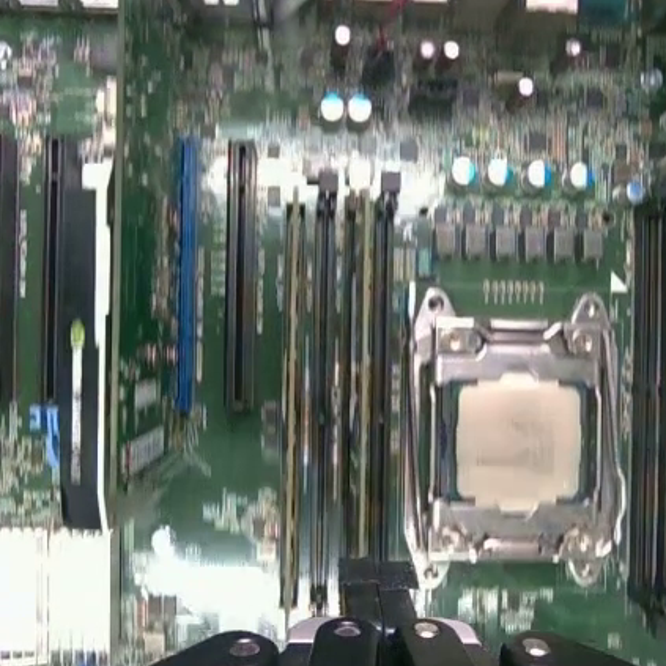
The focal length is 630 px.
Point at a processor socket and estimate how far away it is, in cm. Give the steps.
Pixel: (514, 477)
Opposite edges: (513, 559), (518, 322)
Size in the image = √((518 − 513)² + (559 − 322)²) = 237 px
Real size ≈ 8.3 cm
Distance from the camera = focal length × real size ÷ size in the image = 630 × 8.3 ÷ 237 = 22.1 cm
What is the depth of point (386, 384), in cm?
21.7
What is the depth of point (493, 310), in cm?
22.0
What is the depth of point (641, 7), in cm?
22.0
